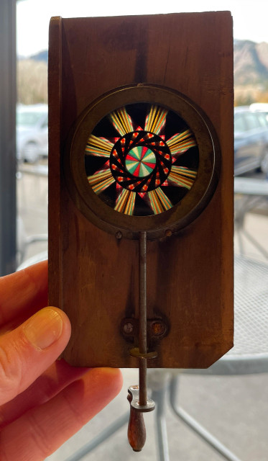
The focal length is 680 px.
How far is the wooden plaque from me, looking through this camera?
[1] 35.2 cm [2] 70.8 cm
1

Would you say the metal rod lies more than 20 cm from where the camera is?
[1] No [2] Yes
2

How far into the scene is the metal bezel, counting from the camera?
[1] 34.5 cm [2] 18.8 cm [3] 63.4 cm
1

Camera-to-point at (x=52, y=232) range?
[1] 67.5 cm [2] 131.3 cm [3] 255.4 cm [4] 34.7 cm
4

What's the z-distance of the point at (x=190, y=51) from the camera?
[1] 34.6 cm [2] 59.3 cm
1

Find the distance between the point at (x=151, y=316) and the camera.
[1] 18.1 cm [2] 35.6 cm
2

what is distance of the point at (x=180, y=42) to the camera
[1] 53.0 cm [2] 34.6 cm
2

